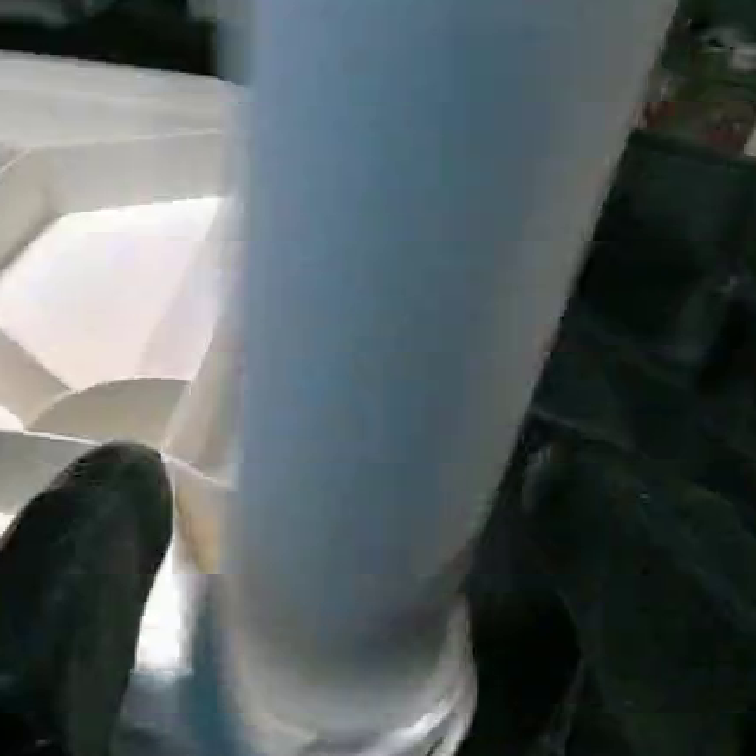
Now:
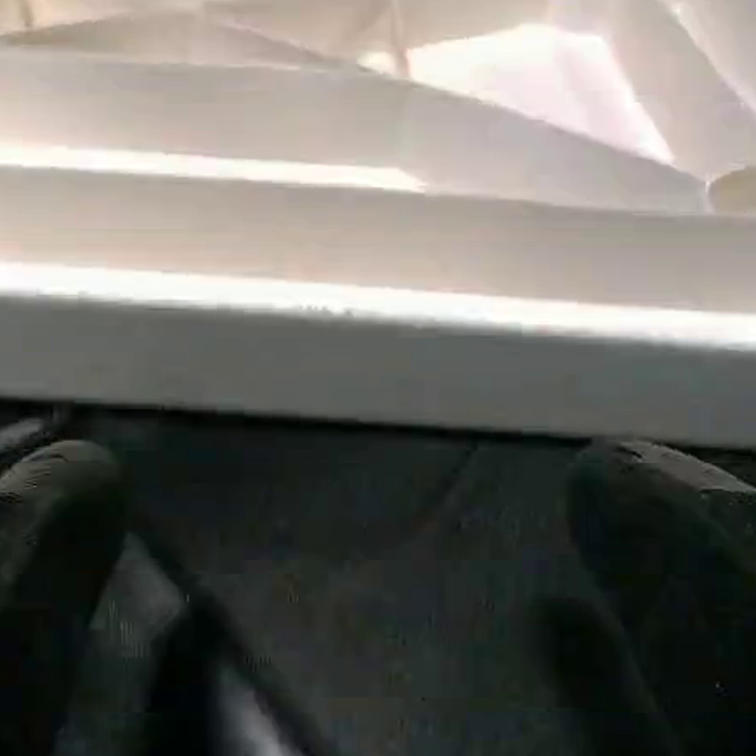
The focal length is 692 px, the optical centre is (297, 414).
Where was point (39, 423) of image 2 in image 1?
out of view
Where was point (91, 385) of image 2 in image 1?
out of view
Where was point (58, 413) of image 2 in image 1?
out of view
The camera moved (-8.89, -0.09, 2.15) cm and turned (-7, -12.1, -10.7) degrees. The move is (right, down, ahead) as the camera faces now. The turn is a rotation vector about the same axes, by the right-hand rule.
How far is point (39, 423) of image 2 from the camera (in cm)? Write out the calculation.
In image 1: out of view, so can't triangulate
Depth by eye: about 16.7 cm
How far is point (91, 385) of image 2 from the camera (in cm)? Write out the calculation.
In image 1: out of view, so can't triangulate
Depth by eye: about 15.9 cm
